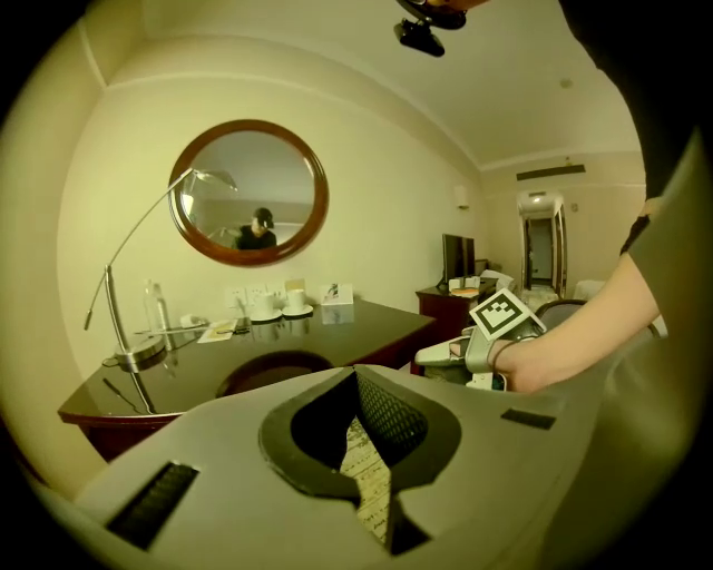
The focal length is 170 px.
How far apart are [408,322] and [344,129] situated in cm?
127.1

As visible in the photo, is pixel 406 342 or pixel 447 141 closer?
pixel 406 342

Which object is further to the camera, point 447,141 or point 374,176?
point 447,141

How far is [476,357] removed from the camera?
19.1cm

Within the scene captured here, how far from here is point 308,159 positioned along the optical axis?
0.812 metres

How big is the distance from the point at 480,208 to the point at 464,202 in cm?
100.9

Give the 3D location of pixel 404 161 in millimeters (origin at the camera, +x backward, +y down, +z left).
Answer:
(-1256, -1053, -455)

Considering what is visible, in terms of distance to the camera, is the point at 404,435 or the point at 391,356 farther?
the point at 391,356

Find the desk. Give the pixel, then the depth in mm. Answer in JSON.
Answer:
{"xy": [335, 333], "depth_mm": 532}

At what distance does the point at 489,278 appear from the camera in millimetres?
1705

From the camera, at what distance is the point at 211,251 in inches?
23.66

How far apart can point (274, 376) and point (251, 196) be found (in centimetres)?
78.4

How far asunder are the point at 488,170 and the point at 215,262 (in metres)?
4.231

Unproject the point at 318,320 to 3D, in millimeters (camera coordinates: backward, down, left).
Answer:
(-658, 152, 139)

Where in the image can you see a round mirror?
(247, 190)

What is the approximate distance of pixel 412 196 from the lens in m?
1.312

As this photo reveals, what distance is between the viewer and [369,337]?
1.599 feet

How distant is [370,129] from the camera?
103.8cm

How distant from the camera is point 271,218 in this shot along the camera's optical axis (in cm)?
74.7
